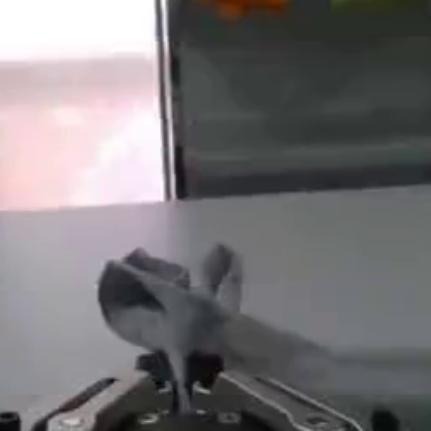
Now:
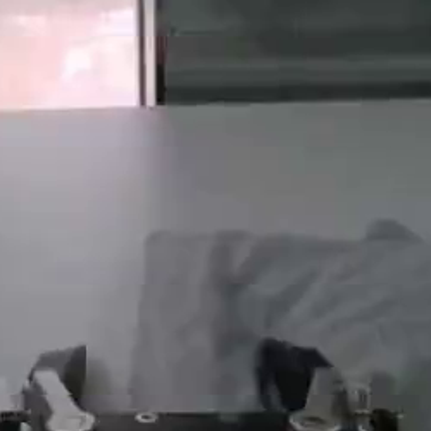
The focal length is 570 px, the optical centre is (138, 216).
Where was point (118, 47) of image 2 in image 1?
[144, 138]
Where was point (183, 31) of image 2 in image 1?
[203, 124]
